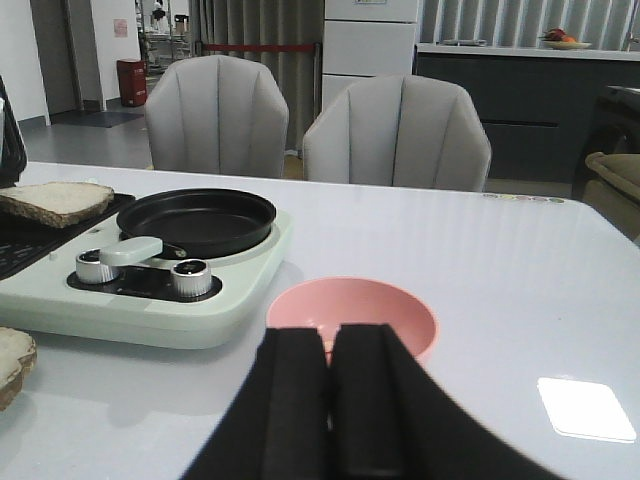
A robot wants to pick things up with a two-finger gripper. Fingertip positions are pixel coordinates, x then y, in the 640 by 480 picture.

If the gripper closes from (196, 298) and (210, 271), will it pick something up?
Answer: Yes

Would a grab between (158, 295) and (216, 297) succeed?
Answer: No

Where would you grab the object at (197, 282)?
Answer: [[163, 285], [219, 284]]

